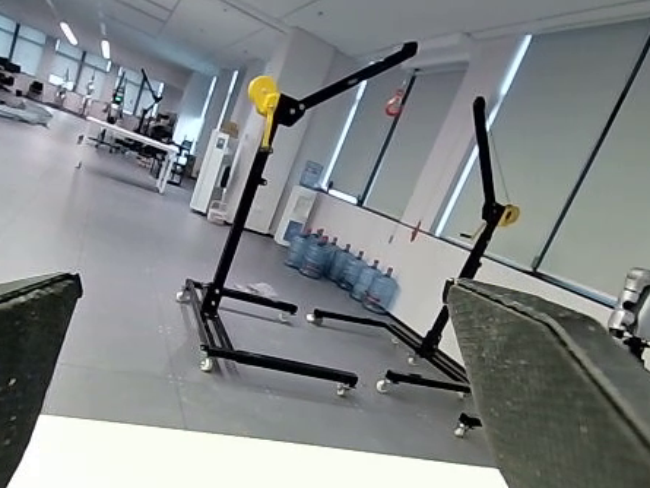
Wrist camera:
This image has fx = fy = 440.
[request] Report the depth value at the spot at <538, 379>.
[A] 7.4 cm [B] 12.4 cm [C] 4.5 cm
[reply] A
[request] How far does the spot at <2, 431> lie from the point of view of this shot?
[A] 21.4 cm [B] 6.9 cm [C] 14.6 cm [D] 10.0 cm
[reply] B
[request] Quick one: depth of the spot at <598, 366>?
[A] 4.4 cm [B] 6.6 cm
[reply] B
